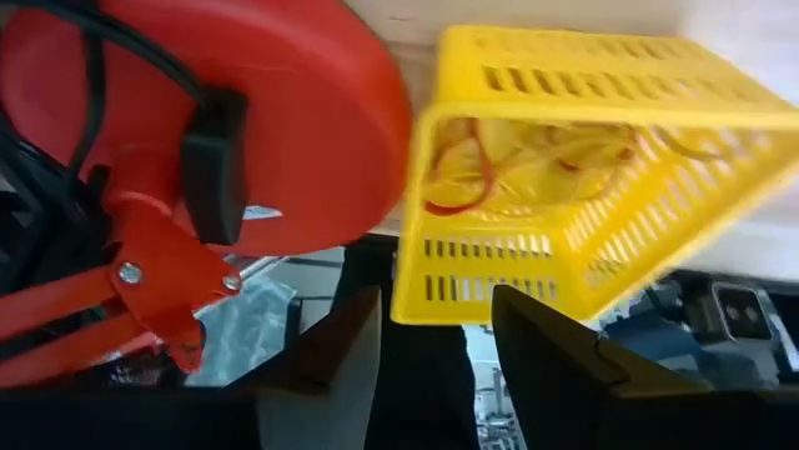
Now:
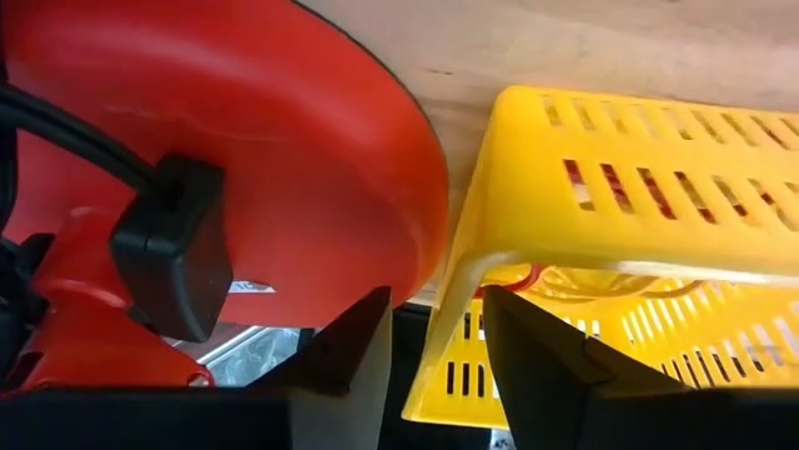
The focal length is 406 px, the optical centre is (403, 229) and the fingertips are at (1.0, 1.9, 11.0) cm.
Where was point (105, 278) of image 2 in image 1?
[157, 190]
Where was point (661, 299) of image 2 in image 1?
[588, 203]
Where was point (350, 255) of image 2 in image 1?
[341, 169]
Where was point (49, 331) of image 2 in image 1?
[123, 228]
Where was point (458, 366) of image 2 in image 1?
[434, 279]
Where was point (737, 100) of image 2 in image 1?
[614, 30]
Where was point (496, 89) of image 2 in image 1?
[440, 29]
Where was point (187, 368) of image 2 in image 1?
[223, 268]
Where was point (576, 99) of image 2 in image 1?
[497, 33]
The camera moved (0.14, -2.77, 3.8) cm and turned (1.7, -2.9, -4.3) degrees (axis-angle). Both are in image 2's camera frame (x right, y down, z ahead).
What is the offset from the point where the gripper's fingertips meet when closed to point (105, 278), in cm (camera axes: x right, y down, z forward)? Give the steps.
Match in image 1: (157, 190)
Lens distortion: small
Corrected for the turn = (157, 190) rotated by (-1.7, 2.9, 4.3) degrees = (188, 186)
Disparity in y = 186 - 278 = -92 px
Pixels from centre = 186 - 229 = -43 px
Depth = (focal length × move down - pixels from centre × move ahead) / disparity = (406 × (-2.77) - (-43) × 3.8) / (-92) = (-1124.62 - (-163.4)) / (-92) = -961.22 / (-92) = 10.4 cm
Right of the camera = (x - centre x) × depth / focal length = (105 - 403) × 10.4 / 406 = -7.6 cm
Down from the camera = (y - centre y) × depth / focal length = (278 - 229) × 10.4 / 406 = 1.3 cm
Offset = (right, down, depth) - fingertips = (-7.6, 1.3, 10.4) - (1.0, 1.9, 11.0) = (-8.6, -0.6, -0.6) cm
Between the fingers? no
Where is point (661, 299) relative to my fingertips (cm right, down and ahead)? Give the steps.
Match in image 1: (588, 203)
Lens distortion: small
Corrected for the turn = (588, 203) rotated by (-1.7, 2.9, 4.3) degrees = (614, 230)
Disparity in y = 230 - 299 = -69 px
Pixels from centre = 230 - 229 = 1 px
Depth = (focal length × move down - pixels from centre × move ahead) / disparity = (406 × (-2.77) - 1 × 3.8) / (-69) = (-1124.62 - 3.8) / (-69) = -1128.42 / (-69) = 16.4 cm
Right of the camera = (x - centre x) × depth / focal length = (661 - 403) × 16.4 / 406 = 10.4 cm
Down from the camera = (y - centre y) × depth / focal length = (299 - 229) × 16.4 / 406 = 2.8 cm
Offset = (right, down, depth) - fingertips = (10.4, 2.8, 16.4) - (1.0, 1.9, 11.0) = (9.4, 0.9, 5.4) cm
Between the fingers? no
